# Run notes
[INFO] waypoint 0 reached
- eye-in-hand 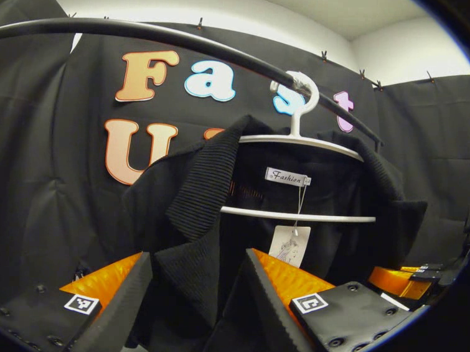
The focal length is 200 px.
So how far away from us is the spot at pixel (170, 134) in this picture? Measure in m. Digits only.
0.80

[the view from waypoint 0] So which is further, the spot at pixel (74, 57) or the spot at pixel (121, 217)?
spot at pixel (74, 57)

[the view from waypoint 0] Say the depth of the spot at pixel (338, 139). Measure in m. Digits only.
0.22

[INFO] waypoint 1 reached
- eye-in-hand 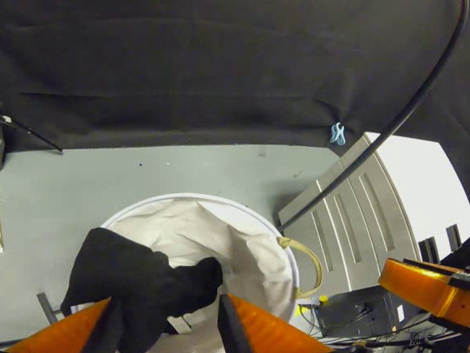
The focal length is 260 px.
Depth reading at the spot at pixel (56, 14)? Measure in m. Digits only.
0.44

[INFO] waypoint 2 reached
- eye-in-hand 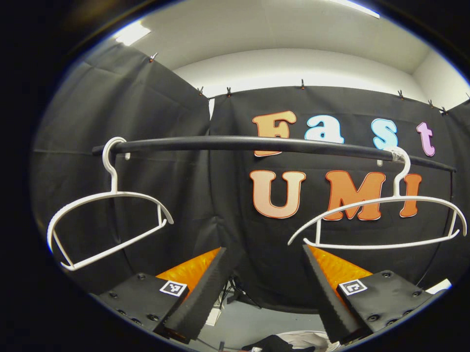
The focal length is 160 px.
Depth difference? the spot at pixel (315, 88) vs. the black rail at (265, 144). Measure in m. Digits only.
0.66

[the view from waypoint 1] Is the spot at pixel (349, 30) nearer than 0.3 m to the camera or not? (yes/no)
No

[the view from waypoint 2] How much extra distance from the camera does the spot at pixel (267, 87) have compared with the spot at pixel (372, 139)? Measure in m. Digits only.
0.43

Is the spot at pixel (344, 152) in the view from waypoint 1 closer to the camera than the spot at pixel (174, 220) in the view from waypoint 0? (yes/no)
No

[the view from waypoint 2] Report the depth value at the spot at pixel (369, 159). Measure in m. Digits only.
0.63

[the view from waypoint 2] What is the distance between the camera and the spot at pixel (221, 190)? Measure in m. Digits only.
1.04

